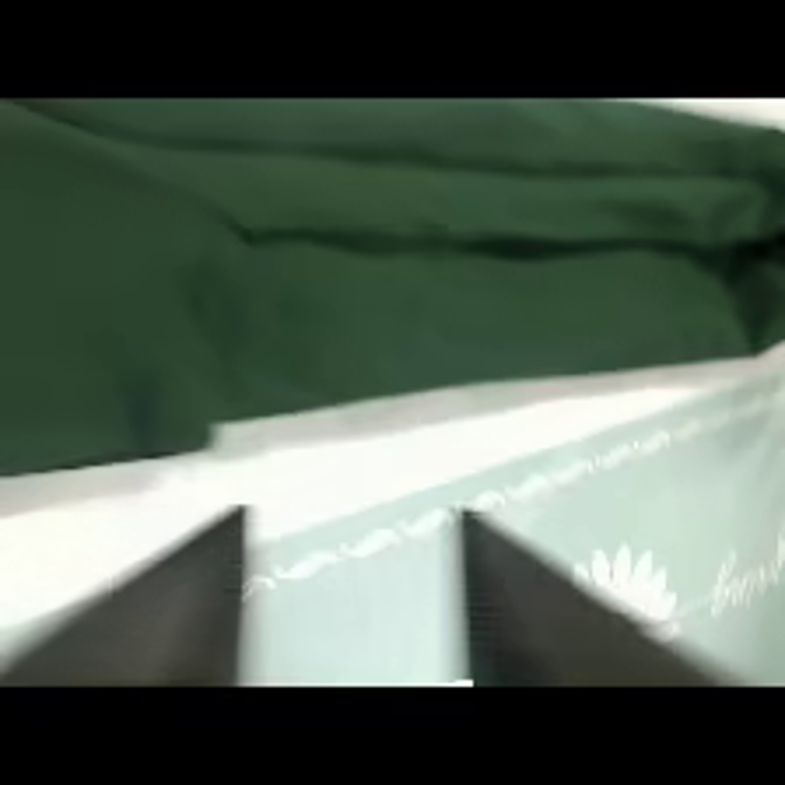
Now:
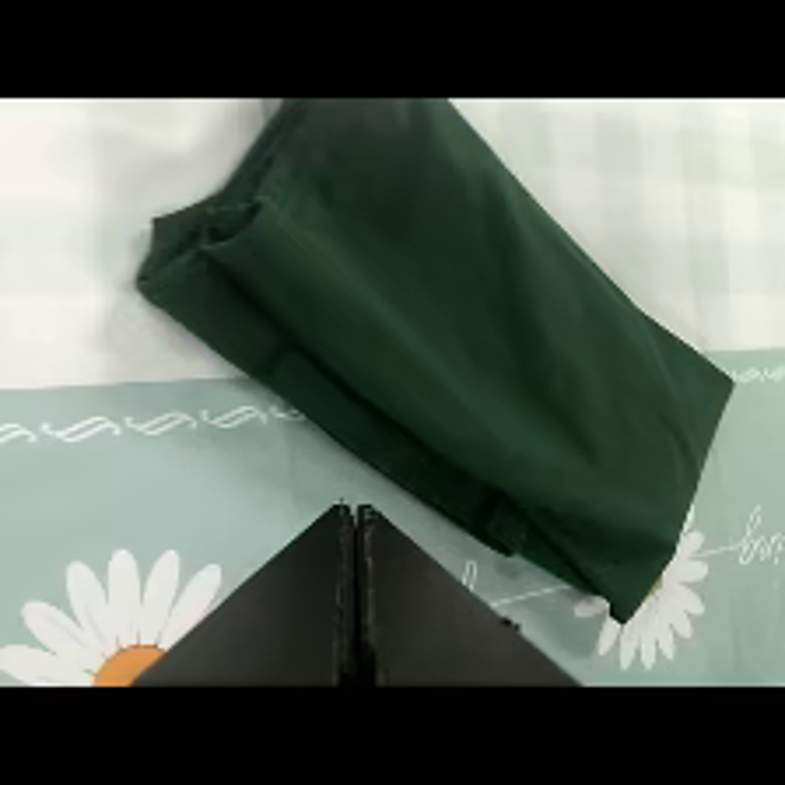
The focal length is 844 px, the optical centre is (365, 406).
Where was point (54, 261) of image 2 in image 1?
out of view
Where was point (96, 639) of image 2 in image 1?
out of view
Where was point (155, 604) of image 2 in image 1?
out of view
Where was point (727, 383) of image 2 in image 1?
hidden
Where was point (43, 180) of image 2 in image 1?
out of view
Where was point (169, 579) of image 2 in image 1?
out of view
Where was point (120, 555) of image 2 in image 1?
out of view
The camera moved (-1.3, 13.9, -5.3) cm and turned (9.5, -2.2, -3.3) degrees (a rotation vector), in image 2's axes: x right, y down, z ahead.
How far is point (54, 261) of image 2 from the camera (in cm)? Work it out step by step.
In image 1: out of view, so can't triangulate
Depth by eye ≈ 35.0 cm
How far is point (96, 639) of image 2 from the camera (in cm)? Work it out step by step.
In image 1: out of view, so can't triangulate
Depth by eye ≈ 34.6 cm
